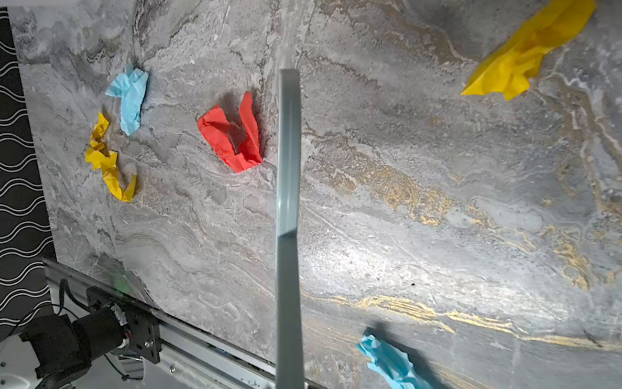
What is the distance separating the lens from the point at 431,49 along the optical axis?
0.795 ft

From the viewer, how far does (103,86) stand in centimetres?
46.4

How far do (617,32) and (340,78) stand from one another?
0.159 meters

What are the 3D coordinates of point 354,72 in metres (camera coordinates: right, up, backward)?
(0.032, 0.086, -0.273)

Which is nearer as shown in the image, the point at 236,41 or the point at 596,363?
the point at 596,363

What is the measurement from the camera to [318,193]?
0.309 metres

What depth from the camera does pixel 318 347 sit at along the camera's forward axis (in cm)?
34.0

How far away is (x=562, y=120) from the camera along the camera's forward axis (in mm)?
212

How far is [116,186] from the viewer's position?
18.09 inches

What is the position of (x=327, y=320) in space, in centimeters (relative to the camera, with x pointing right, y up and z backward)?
(1.4, -11.1, -32.8)

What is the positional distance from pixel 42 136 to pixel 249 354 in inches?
20.72

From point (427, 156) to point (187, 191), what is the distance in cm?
27.3

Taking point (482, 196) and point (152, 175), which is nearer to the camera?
point (482, 196)

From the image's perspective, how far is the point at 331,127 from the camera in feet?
0.955

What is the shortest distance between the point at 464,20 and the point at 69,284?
29.40 inches

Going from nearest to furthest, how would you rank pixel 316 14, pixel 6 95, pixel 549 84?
pixel 549 84, pixel 316 14, pixel 6 95

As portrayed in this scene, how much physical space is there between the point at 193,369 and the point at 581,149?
1.540ft

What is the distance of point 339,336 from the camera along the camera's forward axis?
1.062ft

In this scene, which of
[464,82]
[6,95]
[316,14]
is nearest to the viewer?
[464,82]

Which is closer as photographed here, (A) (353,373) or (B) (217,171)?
(A) (353,373)

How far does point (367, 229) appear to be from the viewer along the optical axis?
0.949 feet

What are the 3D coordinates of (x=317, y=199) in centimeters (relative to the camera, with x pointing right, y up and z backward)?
(0.4, -0.5, -31.1)

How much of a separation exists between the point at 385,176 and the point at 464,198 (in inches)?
2.24
